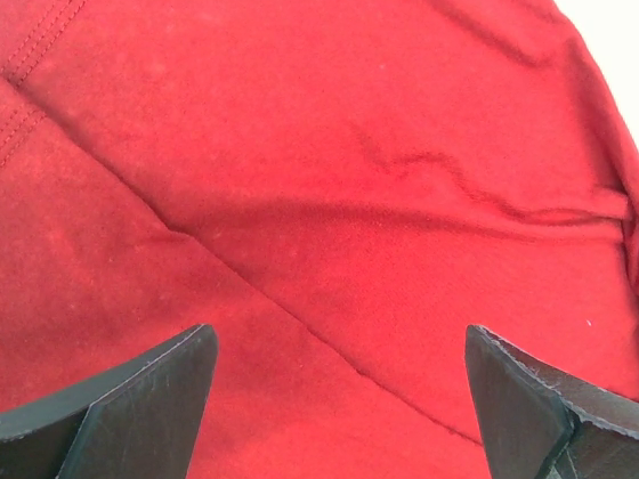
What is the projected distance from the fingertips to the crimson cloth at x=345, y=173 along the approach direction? approx. 4.3 in
